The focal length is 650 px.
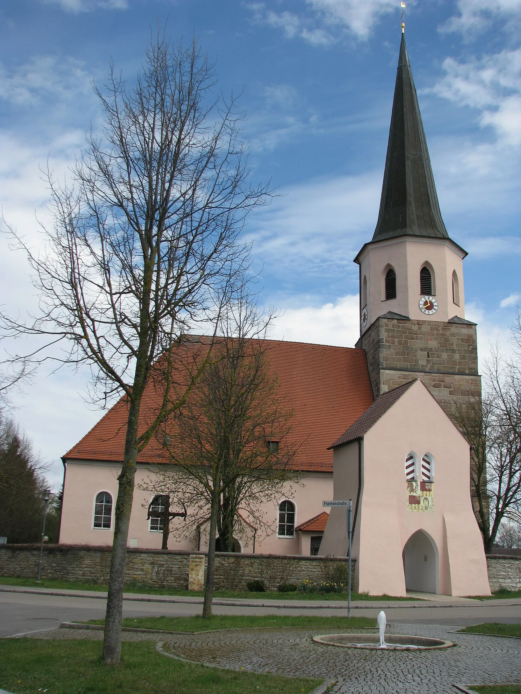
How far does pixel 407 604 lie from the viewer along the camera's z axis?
17.3 meters

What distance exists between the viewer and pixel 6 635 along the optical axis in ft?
31.8

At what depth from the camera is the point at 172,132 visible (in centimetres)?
905

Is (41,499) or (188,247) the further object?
(41,499)

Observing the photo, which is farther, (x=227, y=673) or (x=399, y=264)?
(x=399, y=264)

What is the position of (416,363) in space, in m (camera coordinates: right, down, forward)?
(7.04, 0.76, 29.36)

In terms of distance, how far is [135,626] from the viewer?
10.9 meters

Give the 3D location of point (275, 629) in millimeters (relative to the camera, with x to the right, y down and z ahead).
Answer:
(264, 4852, 11164)

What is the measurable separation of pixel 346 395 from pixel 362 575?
1185cm

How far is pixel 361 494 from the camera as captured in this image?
20297mm

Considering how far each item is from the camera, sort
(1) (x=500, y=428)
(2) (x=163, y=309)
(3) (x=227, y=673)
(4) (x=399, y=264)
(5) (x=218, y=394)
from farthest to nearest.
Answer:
1. (4) (x=399, y=264)
2. (1) (x=500, y=428)
3. (5) (x=218, y=394)
4. (2) (x=163, y=309)
5. (3) (x=227, y=673)

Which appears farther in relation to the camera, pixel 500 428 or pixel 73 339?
pixel 500 428

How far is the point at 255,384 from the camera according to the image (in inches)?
709

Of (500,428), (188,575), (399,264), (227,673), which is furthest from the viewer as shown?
(399,264)

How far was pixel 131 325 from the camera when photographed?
829 cm

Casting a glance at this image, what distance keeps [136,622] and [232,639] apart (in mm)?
2420

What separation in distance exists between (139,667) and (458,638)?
19.2 ft

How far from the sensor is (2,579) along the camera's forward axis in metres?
20.7

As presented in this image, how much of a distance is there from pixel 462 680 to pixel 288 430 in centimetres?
1422

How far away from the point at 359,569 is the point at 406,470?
11.7ft

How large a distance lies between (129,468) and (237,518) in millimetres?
15444

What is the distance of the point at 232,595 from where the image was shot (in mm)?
18328

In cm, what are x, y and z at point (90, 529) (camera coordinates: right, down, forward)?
(-666, 717, 2555)
